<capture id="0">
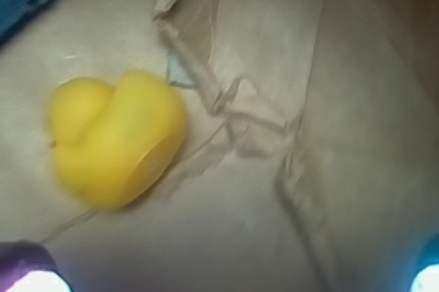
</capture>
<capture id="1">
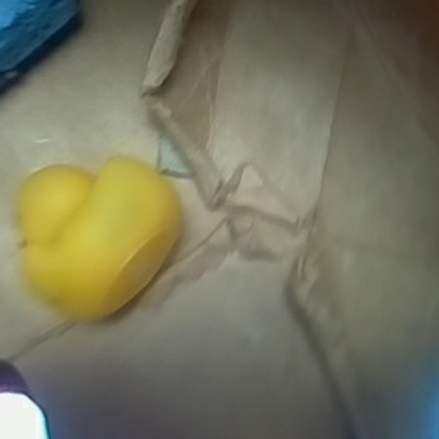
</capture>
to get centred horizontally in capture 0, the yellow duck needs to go right.
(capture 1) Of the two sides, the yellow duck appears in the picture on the left.
